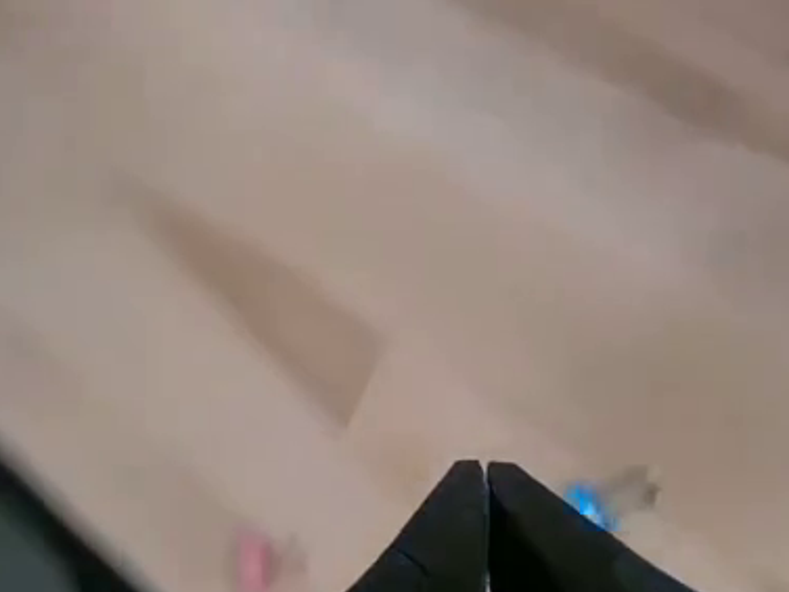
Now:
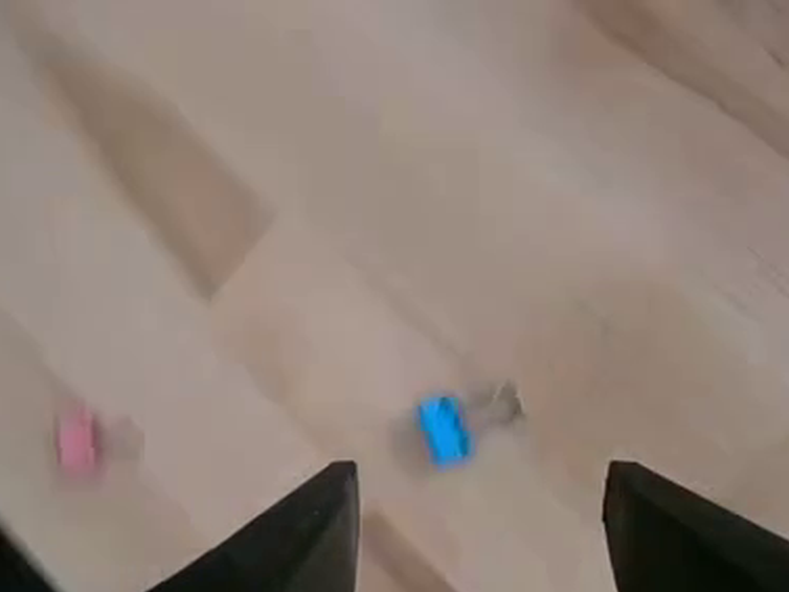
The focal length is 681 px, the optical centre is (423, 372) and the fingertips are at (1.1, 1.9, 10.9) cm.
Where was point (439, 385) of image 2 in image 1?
[571, 474]
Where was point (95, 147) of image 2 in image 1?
[222, 301]
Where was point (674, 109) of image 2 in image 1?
[764, 181]
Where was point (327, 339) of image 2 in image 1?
[456, 447]
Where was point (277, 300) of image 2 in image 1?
[404, 418]
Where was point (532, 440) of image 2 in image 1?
[674, 518]
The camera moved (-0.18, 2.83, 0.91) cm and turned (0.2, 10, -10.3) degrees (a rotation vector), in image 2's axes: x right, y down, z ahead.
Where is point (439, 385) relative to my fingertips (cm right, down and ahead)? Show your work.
In image 1: (571, 474)
Lens distortion: small
Without the rotation = (571, 474) rotated by (-0.2, -10, 10.3) degrees = (430, 488)
Parallax in y = 488 - 385 = 103 px
Pixels from centre = 488 - 372 = 116 px
Depth = (focal length × move down - pixels from centre × move ahead) / parallax = (681 × 2.83 - 116 × 0.91) / 103 = (1927.23 - 105.56) / 103 = 1821.67 / 103 = 17.7 cm
Right of the camera = (x - centre x) × depth / focal length = (439 - 423) × 17.7 / 681 = 0.4 cm
Down from the camera = (y - centre y) × depth / focal length = (385 - 372) × 17.7 / 681 = 0.3 cm
Offset = (right, down, depth) - fingertips = (0.4, 0.3, 17.7) - (1.1, 1.9, 10.9) = (-0.7, -1.6, 6.8) cm
If I closed now, would that point be between the fingertips? no
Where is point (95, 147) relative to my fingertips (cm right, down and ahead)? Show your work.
In image 1: (222, 301)
Lens distortion: small
Without the rotation = (222, 301) rotated by (-0.2, -10, 10.3) degrees = (103, 250)
Parallax in y = 250 - 147 = 103 px
Pixels from centre = 250 - 372 = -122 px
Depth = (focal length × move down - pixels from centre × move ahead) / parallax = (681 × 2.83 - (-122) × 0.91) / 103 = (1927.23 - (-111.02)) / 103 = 2038.25 / 103 = 19.8 cm
Right of the camera ≈ -9.7 cm
Down from the camera ≈ -6.6 cm
Offset = (right, down, depth) - fingertips = (-9.7, -6.6, 19.8) - (1.1, 1.9, 10.9) = (-10.8, -8.5, 8.9) cm
If I closed now, would that point be between the fingertips? no
